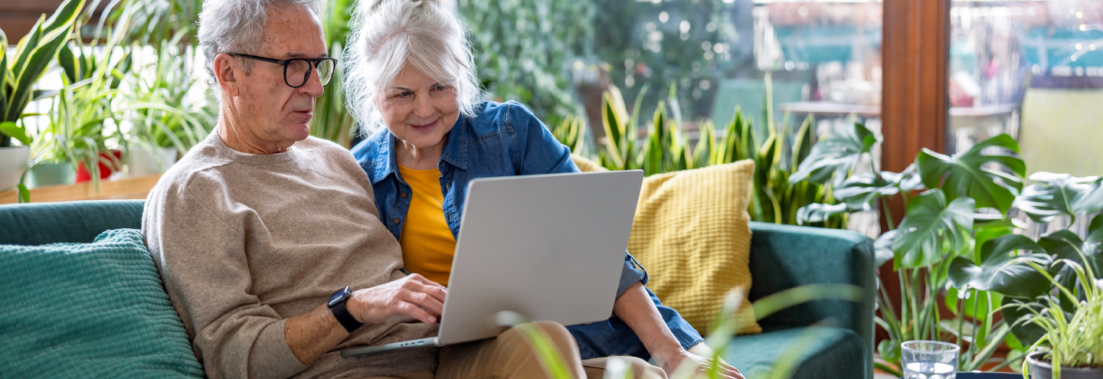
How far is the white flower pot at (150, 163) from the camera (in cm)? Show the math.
Endpoints: (128, 159), (176, 159)
Physical size ≈ 13.3 cm
Size in the image = 176 - 128 = 48 px
Focal length ≈ 820 px
Depth = focal length · physical size / size in the image = 820 · 13.3 / 48 = 227.2 cm
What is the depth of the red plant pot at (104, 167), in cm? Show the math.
Endpoints: (77, 168), (121, 162)
Physical size ≈ 11.9 cm
Size in the image = √((121 - 77)² + (168 - 162)²) = 44 px
Depth = focal length · physical size / size in the image = 820 · 11.9 / 44 = 221.8 cm
